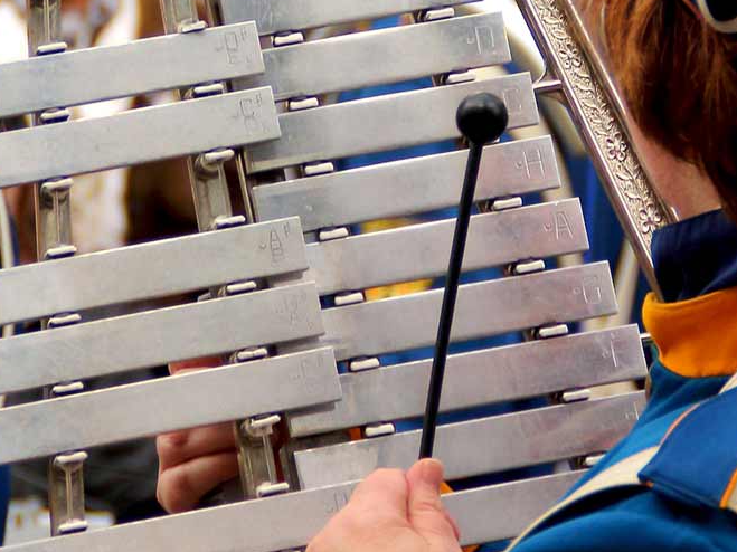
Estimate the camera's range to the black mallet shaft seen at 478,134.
58.8 inches.
